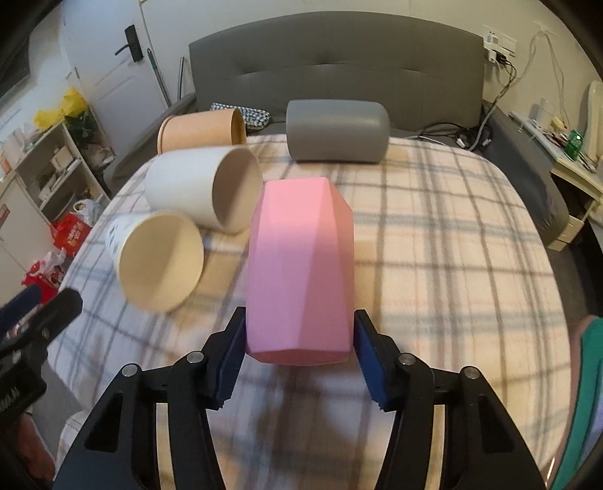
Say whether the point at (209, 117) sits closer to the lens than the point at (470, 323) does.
No
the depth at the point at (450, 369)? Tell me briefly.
I'd say 4 inches.
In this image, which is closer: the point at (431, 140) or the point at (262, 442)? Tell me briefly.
The point at (262, 442) is in front.
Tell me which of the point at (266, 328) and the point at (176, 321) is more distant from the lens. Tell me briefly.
the point at (176, 321)
